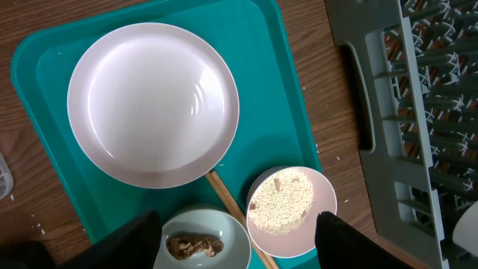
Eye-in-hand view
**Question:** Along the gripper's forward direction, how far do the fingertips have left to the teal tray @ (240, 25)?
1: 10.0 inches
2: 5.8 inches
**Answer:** 1

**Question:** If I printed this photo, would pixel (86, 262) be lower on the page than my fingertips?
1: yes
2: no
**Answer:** 1

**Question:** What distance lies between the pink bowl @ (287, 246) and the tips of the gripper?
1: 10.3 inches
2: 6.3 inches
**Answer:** 1

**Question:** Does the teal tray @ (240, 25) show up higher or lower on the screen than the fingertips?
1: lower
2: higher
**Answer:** 2

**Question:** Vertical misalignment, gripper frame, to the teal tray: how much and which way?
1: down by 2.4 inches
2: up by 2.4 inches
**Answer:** 2

